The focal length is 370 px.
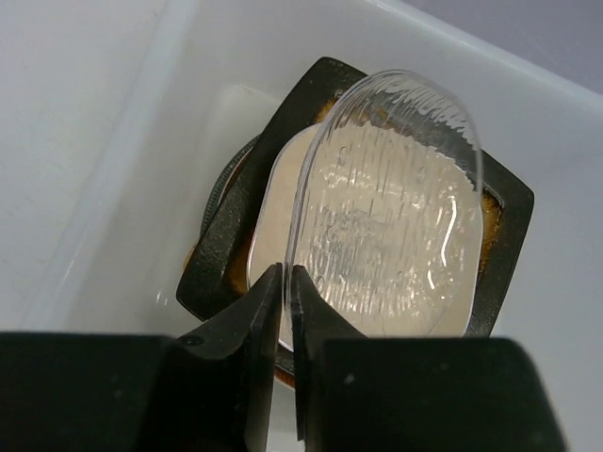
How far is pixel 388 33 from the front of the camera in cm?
27.2

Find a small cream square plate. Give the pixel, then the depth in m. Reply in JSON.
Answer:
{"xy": [280, 184], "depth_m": 0.210}

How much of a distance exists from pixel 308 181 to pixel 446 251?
0.092 metres

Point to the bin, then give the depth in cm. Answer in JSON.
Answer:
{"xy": [122, 160], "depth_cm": 18.1}

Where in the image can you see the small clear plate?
(391,198)

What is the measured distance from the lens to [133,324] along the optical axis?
27.8 centimetres

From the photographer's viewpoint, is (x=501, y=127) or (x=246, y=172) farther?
(x=501, y=127)

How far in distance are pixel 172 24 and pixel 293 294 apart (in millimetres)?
180

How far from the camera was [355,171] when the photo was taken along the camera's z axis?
0.211m

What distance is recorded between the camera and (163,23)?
0.202 meters

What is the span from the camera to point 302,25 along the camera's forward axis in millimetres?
279

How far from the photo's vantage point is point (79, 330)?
0.567ft

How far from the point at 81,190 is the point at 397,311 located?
0.836 ft

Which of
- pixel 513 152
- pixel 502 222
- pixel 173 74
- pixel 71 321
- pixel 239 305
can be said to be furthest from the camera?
pixel 513 152

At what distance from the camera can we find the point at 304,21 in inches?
10.83

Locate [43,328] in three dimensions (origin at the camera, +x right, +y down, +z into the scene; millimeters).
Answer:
(-110, 41, 155)

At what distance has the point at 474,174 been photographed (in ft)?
0.749

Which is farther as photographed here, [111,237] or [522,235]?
[522,235]

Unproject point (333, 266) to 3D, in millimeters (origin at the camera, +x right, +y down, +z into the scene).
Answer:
(17, 19, 204)

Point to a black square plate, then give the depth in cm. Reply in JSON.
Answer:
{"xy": [216, 256], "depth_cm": 21.5}

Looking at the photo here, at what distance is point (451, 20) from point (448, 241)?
0.238 meters
